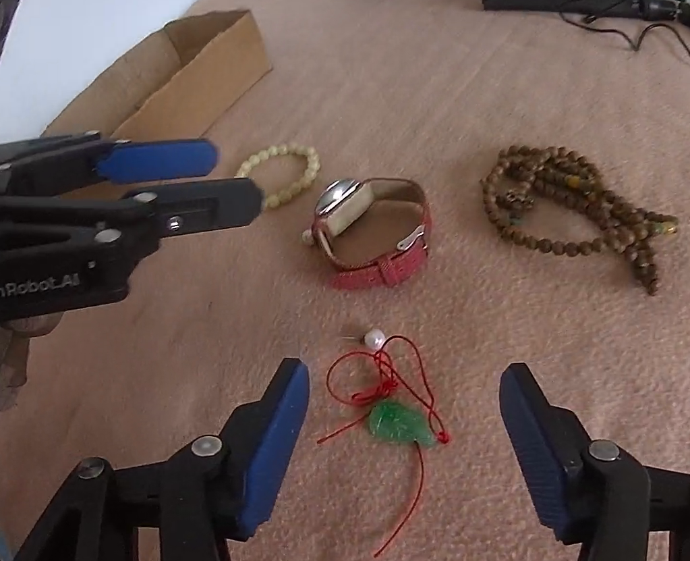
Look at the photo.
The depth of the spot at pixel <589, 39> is 10 inches.
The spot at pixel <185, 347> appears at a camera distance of 8 inches.
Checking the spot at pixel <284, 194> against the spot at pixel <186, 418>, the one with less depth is the spot at pixel <186, 418>.
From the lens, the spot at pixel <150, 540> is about 6 inches away.
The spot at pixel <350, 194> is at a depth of 8 inches.
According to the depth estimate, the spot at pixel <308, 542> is 6 inches from the camera.
